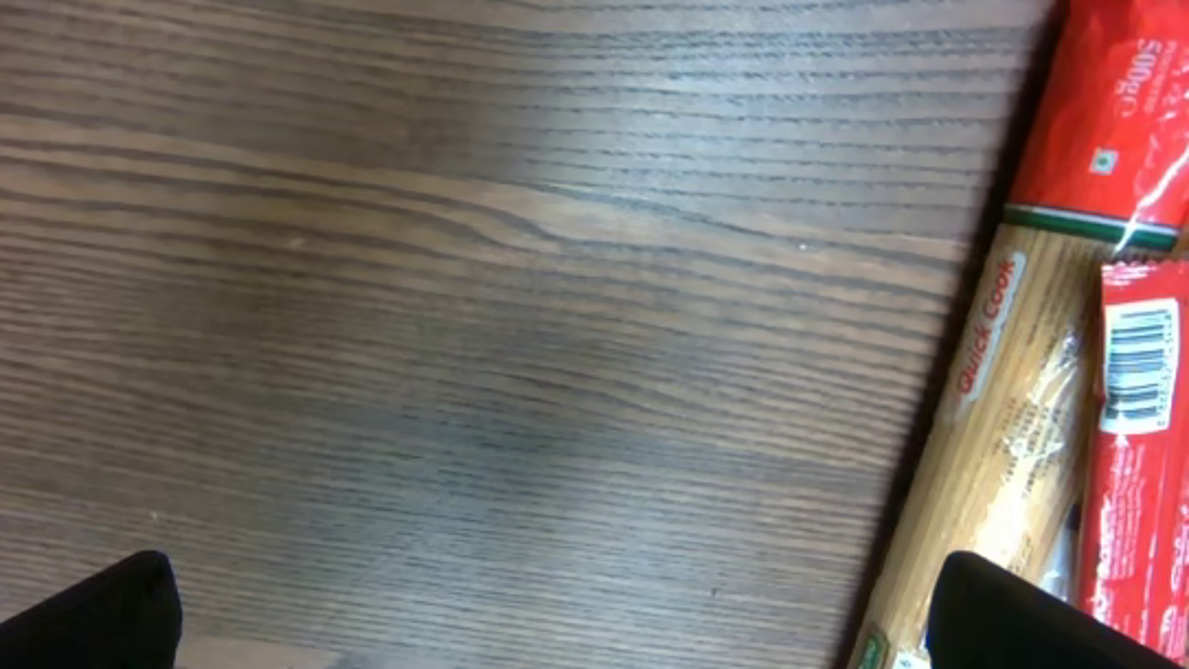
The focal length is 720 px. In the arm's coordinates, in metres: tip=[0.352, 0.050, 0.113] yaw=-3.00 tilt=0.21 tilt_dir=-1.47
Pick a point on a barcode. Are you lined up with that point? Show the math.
Barcode: pixel (1141, 323)
Going straight down, the gripper lands at: (536, 353)
Error right in the picture: about 0.143 m
Error up in the picture: about 0.021 m
Picture right, in the arm's axes = (cos(yaw), sin(yaw)) = (cos(-3.00), sin(-3.00)) = (-0.990, -0.141)
Picture up, in the arm's axes = (-sin(yaw), cos(yaw)) = (0.141, -0.990)
Move = error right * picture right + error up * picture up = 0.143 * (-0.990, -0.141) + 0.021 * (0.141, -0.990) = (-0.139, -0.041) m
New position = tip + move = (0.352, 0.050) + (-0.139, -0.041) = (0.213, 0.009) m
Distance to move = sqrt((-0.139)^2 + (-0.041)^2) = 0.145 m
Lined up (within 0.02 m)? 0.145 >= 0.02, so no
